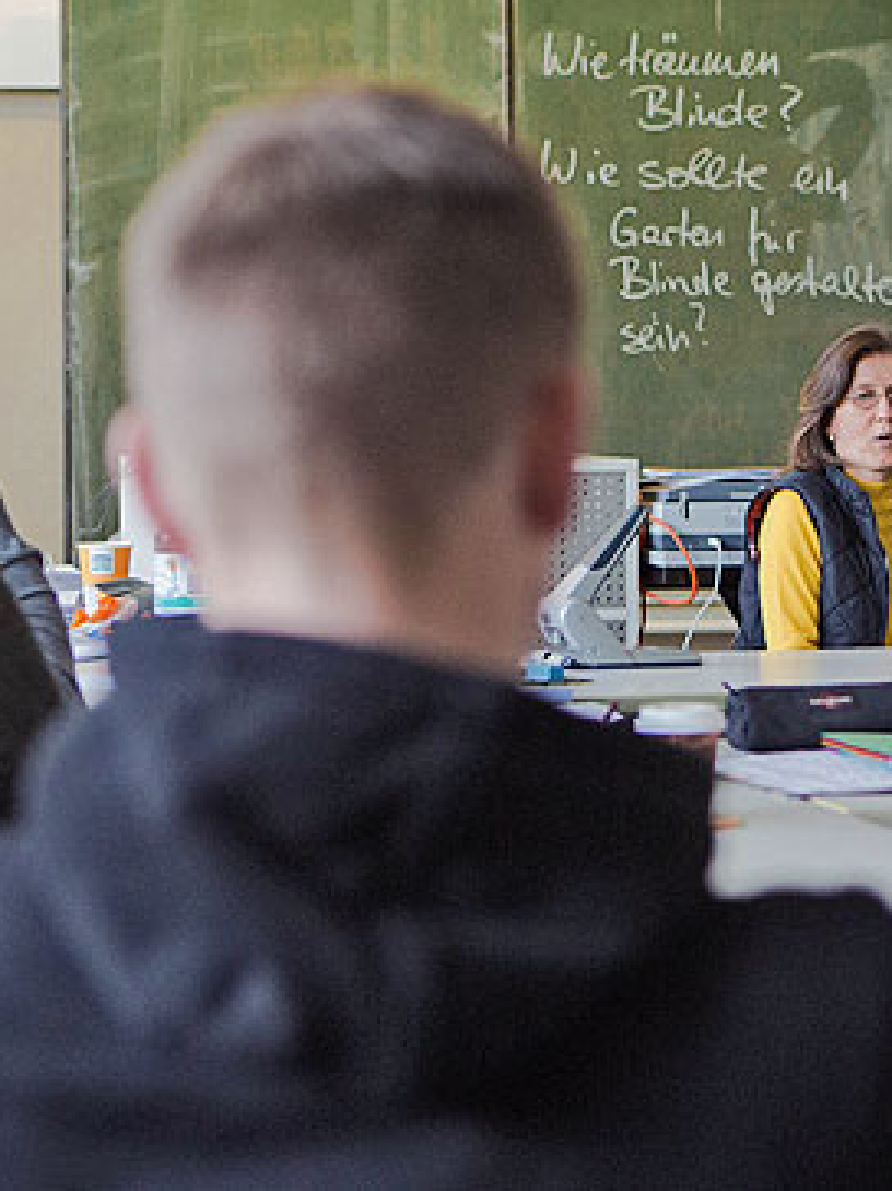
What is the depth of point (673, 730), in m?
1.925
